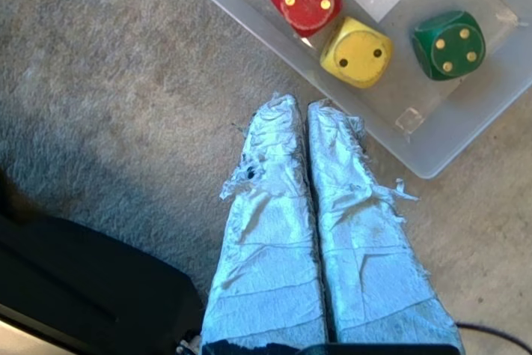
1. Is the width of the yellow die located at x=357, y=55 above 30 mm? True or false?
true
